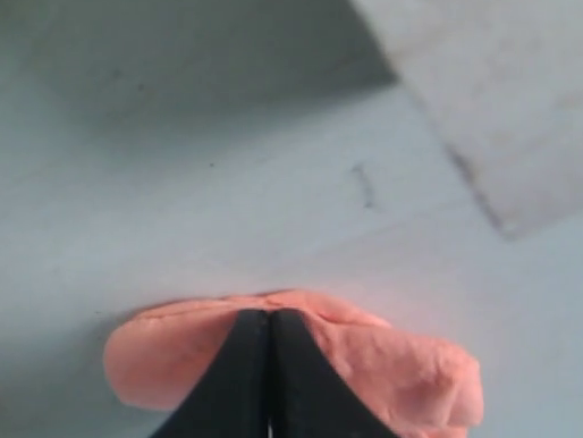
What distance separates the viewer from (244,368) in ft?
0.300

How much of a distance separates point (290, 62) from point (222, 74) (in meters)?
0.011

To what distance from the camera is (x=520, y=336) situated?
0.112 m

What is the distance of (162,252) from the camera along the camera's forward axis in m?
0.110

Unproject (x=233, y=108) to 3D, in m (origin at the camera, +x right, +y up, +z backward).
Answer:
(-0.010, 0.019, -0.094)

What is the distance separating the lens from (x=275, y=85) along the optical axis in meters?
0.091

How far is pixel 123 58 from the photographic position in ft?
0.300

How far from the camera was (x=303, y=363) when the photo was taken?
9.4 cm

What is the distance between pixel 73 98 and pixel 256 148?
0.109 ft

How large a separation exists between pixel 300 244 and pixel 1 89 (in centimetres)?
6.0

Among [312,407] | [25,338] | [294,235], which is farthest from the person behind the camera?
[25,338]

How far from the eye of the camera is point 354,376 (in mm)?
108

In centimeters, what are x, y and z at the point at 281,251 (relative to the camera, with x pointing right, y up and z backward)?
(-0.2, -0.6, -10.7)

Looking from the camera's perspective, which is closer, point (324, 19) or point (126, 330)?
point (324, 19)

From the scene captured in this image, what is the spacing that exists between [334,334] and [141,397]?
0.044 meters

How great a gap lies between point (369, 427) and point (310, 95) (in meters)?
0.051

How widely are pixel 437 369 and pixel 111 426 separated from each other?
81 millimetres

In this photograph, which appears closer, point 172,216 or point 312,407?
point 312,407

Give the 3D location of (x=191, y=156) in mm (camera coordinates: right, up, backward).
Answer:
(-18, 11, -99)

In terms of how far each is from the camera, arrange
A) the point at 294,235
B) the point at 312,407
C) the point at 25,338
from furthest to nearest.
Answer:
the point at 25,338, the point at 294,235, the point at 312,407

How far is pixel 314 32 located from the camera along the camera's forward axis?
0.087 metres

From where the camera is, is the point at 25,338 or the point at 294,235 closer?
the point at 294,235

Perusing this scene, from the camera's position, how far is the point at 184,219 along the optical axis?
106mm
